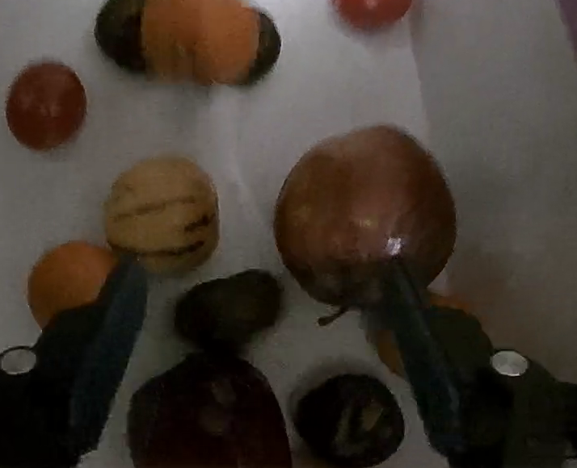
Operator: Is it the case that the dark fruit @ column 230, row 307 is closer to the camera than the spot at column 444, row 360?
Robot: no
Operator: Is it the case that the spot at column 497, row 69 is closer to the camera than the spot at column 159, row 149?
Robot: yes
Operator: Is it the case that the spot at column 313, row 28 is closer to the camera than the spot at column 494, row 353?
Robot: no
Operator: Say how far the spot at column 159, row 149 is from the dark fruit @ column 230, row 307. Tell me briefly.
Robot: About 8.2 centimeters apart.
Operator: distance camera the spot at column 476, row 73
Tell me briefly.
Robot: Roughly 18.8 centimeters.
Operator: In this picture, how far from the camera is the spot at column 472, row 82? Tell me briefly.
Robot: The spot at column 472, row 82 sits about 19.2 centimeters away.
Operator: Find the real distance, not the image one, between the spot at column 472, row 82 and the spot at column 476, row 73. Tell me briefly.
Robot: Roughly 0.5 centimeters.
